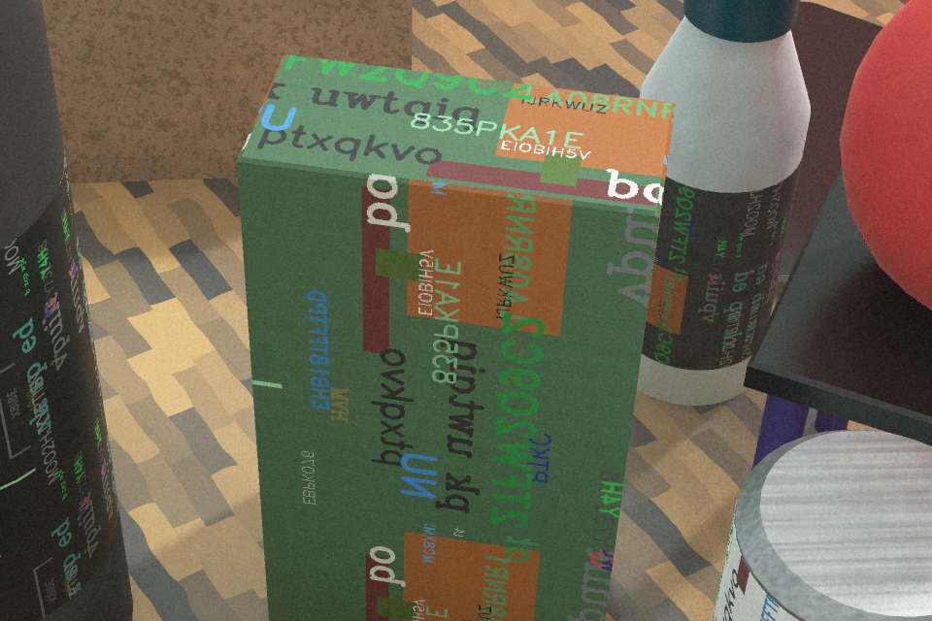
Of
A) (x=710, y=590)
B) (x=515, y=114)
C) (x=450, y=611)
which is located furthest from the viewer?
(x=710, y=590)

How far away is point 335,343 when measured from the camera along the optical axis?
0.387 metres

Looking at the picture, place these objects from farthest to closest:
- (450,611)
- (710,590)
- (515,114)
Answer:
(710,590), (450,611), (515,114)

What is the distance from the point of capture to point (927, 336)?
377 mm

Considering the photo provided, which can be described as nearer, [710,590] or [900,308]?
[900,308]

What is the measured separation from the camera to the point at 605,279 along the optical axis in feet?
1.187

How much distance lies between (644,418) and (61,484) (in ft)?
0.637

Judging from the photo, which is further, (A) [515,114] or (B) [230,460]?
(B) [230,460]

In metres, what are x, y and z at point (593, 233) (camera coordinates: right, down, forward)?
(0.026, -0.015, 0.354)

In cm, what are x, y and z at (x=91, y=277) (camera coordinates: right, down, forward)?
(-12.0, -1.1, 56.8)

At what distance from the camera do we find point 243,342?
54.8cm

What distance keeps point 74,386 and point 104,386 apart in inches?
5.62

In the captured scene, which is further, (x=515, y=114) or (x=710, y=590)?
(x=710, y=590)

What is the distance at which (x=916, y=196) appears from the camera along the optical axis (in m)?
0.341

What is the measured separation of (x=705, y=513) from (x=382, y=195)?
0.187m

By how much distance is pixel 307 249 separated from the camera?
37.0cm

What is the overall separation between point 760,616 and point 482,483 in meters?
0.102

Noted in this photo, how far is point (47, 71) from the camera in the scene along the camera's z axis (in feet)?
1.145

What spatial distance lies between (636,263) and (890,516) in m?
0.072

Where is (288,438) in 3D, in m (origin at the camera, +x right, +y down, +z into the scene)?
(-0.041, 0.030, 0.410)

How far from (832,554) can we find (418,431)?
0.114 metres

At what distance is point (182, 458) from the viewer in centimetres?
51.1

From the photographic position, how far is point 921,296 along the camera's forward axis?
360 mm
